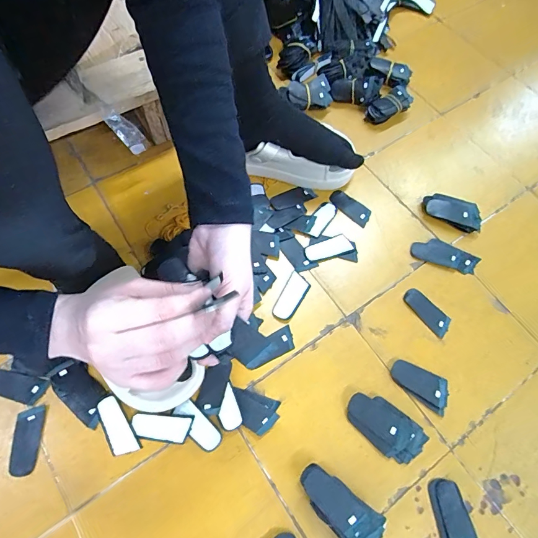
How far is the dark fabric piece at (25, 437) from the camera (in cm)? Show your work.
Edge pixels: (33, 407), (20, 477)
Physical size ≈ 8.5 cm
Size in pixels = √((33 − 20)² + (477 − 407)²) = 71 px
Focal length ≈ 360 px
Distance from the camera = focal length × physical size / size in pixels = 360 × 8.5 / 71 = 43.1 cm
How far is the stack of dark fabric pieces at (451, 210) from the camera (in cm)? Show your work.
Edge pixels: (421, 202), (481, 221)
Physical size ≈ 9.9 cm
Size in pixels = √((481 − 421)² + (221 − 202)²) = 63 px
Distance from the camera = focal length × physical size / size in pixels = 360 × 9.9 / 63 = 56.6 cm
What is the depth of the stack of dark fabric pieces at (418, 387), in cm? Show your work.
Edge pixels: (392, 364), (447, 405)
Physical size ≈ 8.8 cm
Size in pixels = √((447 − 392)² + (405 − 364)²) = 69 px
Distance from the camera = focal length × physical size / size in pixels = 360 × 8.8 / 69 = 45.9 cm
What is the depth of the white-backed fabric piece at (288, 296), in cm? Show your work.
Edge pixels: (302, 276), (277, 319)
Physical size ≈ 7.2 cm
Size in pixels = √((302 − 277)² + (319 − 276)²) = 50 px
Distance from the camera = focal length × physical size / size in pixels = 360 × 7.2 / 50 = 51.8 cm
